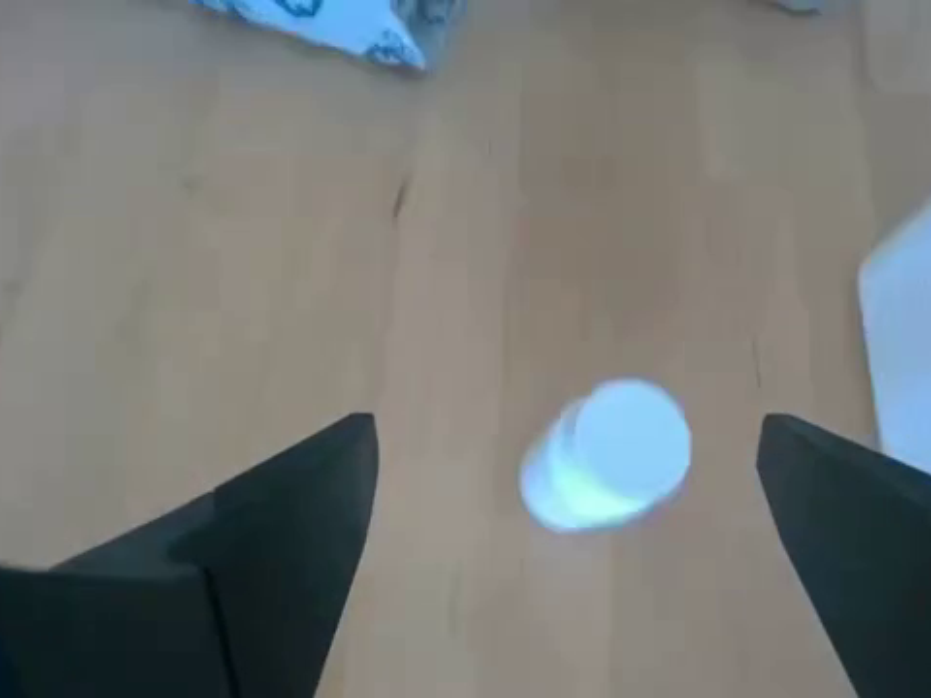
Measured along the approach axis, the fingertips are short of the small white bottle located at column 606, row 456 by 6.1 centimeters.
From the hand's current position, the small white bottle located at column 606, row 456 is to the right.
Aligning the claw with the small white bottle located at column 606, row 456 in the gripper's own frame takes 2.0 centimeters to the right and 3.5 centimeters down.
